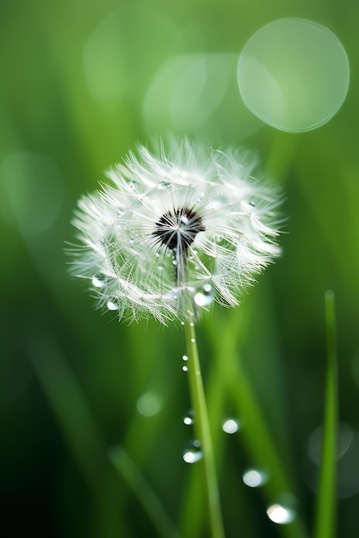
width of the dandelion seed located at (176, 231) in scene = 4.5 cm.
